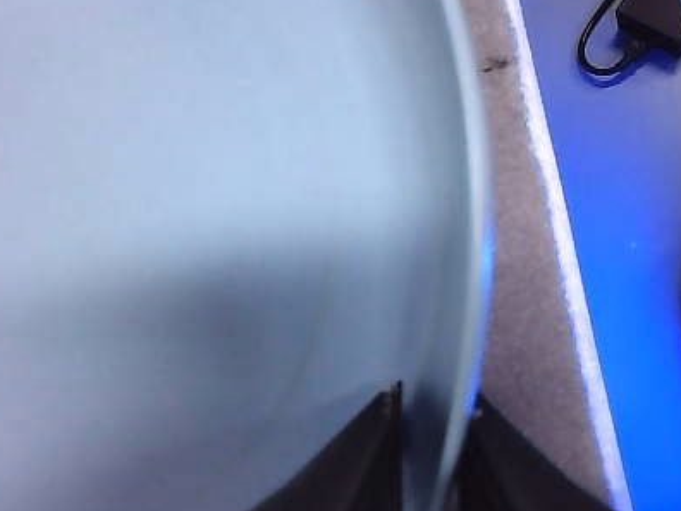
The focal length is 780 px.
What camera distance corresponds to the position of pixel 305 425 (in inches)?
6.50

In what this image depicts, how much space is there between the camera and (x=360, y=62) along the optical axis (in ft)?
0.548

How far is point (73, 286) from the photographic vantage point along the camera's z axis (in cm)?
18.9

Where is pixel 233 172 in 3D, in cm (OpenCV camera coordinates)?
(-2.4, -1.9, 18.2)

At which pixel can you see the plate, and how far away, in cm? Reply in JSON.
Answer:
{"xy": [126, 184], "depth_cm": 19.1}

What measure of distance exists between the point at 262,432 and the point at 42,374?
0.055 meters

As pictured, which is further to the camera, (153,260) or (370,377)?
(153,260)

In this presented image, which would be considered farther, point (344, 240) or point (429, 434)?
point (344, 240)

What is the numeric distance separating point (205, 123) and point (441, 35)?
0.064 meters

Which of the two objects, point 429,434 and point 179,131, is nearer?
point 429,434

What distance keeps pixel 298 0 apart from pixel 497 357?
0.370 feet

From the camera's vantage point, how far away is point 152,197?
0.189 m

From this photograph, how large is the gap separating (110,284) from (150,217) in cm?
1.8

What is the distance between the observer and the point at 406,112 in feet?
0.524

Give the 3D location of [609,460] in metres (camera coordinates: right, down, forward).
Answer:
(0.073, 0.056, 0.207)

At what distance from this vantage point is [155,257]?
0.185m

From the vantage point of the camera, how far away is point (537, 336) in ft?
0.723

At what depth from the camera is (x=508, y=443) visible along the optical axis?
10.5 centimetres
